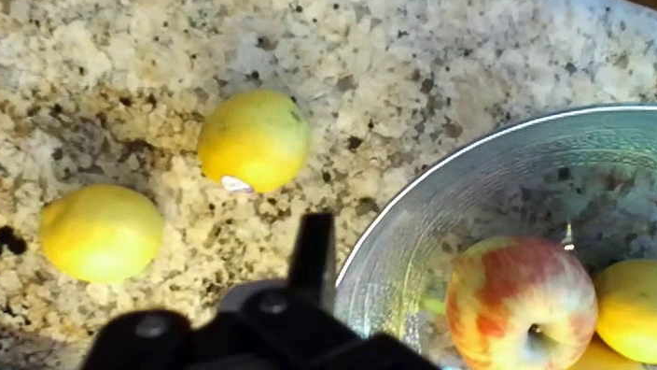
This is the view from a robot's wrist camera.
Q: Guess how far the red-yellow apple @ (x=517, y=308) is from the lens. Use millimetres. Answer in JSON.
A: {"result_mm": 345}
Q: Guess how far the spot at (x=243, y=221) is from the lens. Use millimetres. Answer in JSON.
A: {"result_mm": 454}
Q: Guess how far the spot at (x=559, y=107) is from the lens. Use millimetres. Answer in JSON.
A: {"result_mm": 390}
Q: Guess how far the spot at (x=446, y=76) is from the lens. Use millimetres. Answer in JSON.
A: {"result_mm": 399}
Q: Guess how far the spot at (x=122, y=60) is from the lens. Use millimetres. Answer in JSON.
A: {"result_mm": 437}
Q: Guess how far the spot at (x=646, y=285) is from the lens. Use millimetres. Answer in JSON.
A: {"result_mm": 357}
